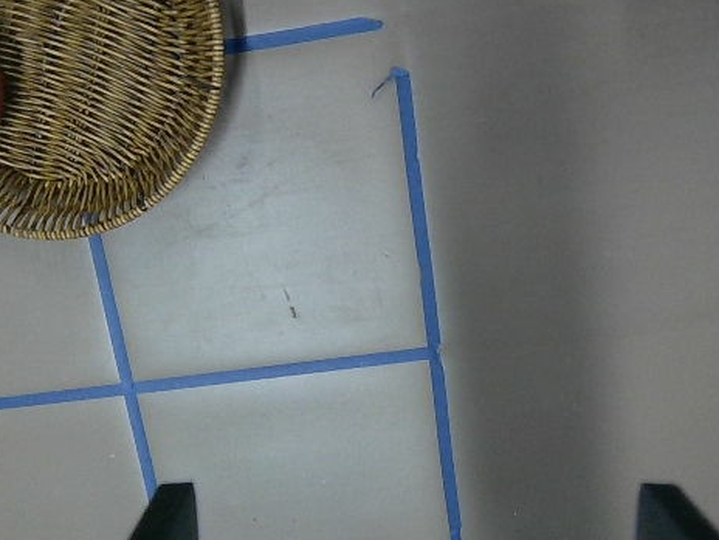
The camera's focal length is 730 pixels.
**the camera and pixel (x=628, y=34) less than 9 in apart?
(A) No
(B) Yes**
(A)

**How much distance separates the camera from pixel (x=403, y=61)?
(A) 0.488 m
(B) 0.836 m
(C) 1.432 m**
(A)

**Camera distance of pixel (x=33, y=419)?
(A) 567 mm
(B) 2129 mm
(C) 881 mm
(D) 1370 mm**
(A)

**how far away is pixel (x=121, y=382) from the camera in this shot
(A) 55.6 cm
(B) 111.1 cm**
(A)

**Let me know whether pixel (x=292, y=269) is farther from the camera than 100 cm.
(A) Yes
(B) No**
(B)

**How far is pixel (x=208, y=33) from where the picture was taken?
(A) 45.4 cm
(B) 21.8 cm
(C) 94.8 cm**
(A)

